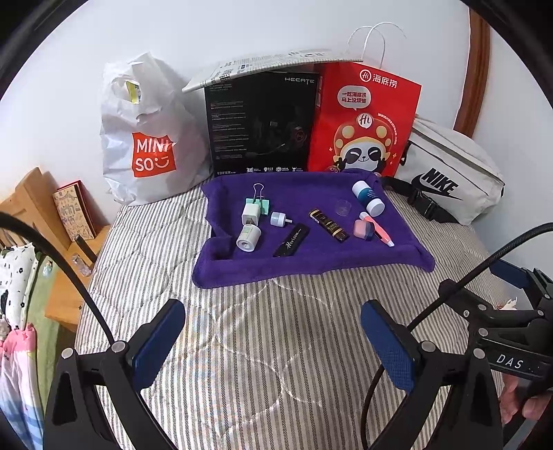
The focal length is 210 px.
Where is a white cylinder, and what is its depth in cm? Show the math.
Pixel: (248, 238)
Opposite edges: (243, 250), (254, 225)
Apparent size = √((254 − 243)² + (250 − 225)²) = 27 px
Real size ≈ 4.2 cm
Depth = focal length × real size ÷ apparent size = 210 × 4.2 ÷ 27 = 32.7 cm
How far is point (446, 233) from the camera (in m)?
0.371
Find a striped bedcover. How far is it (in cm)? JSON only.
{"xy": [273, 363], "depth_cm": 21.8}
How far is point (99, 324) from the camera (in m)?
0.220
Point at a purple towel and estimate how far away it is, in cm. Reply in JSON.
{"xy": [294, 194], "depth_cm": 41.1}
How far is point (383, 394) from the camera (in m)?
0.180
